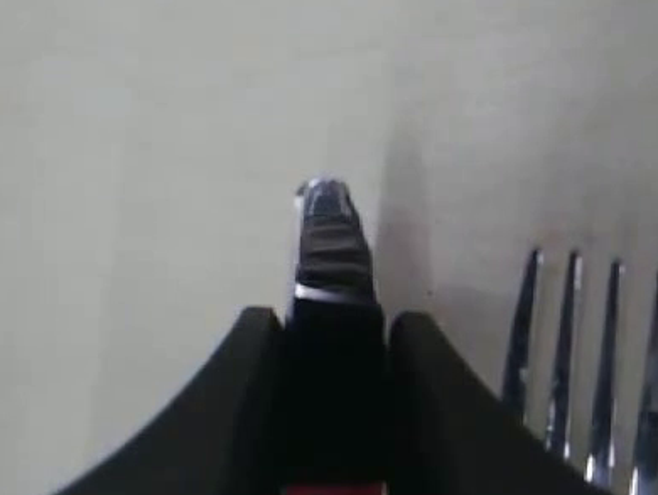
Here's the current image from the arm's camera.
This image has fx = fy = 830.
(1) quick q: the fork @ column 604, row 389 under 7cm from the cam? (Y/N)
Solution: N
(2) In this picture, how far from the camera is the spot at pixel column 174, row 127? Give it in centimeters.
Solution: Depth: 15.7cm.
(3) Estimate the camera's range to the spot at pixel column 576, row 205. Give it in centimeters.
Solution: 13.7cm.
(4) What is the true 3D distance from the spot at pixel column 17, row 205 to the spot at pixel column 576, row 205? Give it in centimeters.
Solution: approx 10.8cm
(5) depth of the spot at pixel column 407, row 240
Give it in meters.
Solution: I'd estimate 0.146m.
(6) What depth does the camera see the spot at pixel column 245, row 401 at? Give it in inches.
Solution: 3.6in, roughly.
